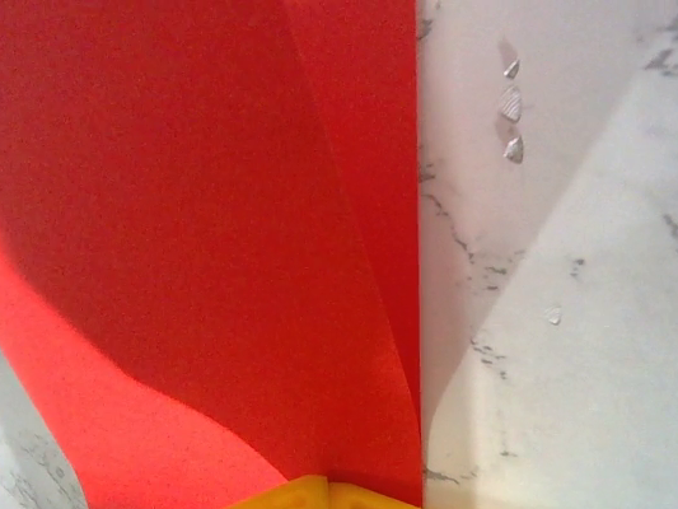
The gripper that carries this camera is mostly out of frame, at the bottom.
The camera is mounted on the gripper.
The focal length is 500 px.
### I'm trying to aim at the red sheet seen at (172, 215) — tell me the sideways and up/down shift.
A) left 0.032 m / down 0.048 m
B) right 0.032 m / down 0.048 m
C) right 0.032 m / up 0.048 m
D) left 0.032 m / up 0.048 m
D) left 0.032 m / up 0.048 m

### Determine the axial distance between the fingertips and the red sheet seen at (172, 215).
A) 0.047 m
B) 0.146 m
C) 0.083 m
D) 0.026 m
D) 0.026 m

